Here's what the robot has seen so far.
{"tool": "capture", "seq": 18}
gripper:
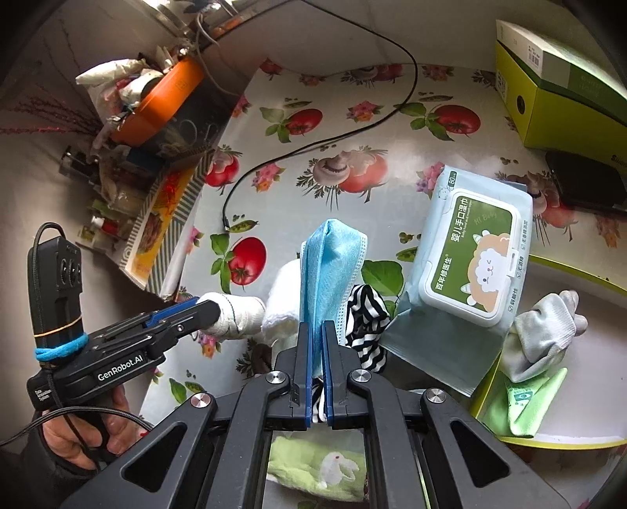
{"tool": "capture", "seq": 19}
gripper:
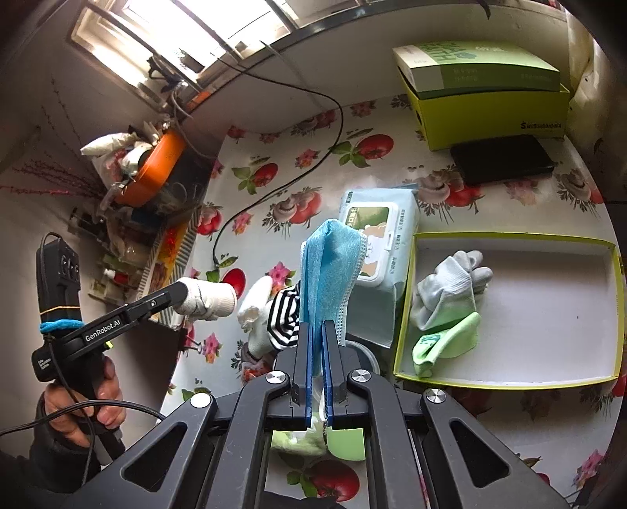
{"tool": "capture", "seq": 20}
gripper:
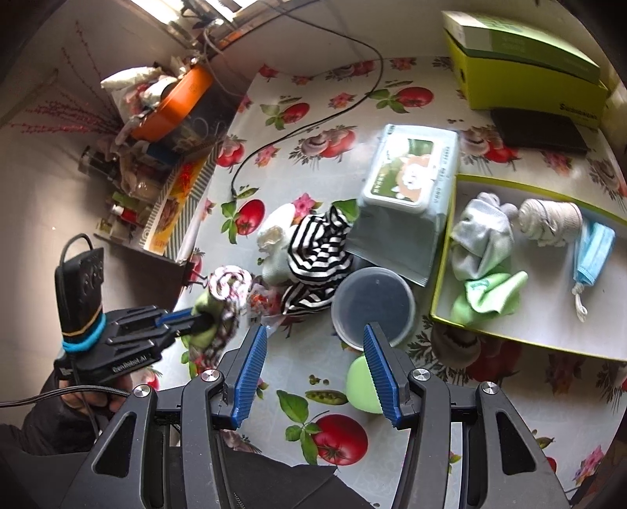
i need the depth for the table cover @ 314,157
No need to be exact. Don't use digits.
thirty-six centimetres
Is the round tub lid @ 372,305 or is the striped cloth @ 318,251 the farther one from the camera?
the striped cloth
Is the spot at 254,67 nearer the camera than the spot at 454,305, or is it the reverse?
the spot at 454,305
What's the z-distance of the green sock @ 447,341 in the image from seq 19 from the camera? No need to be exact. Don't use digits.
seventeen centimetres
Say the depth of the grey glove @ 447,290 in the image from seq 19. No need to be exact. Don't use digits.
nineteen centimetres
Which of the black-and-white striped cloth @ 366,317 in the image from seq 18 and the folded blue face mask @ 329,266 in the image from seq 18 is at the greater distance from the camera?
the black-and-white striped cloth
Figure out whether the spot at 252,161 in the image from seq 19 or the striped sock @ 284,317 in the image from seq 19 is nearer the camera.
the striped sock @ 284,317 in the image from seq 19
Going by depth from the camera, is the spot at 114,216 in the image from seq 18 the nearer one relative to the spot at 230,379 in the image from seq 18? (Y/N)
N
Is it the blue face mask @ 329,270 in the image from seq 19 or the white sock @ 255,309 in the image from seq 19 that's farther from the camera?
the white sock
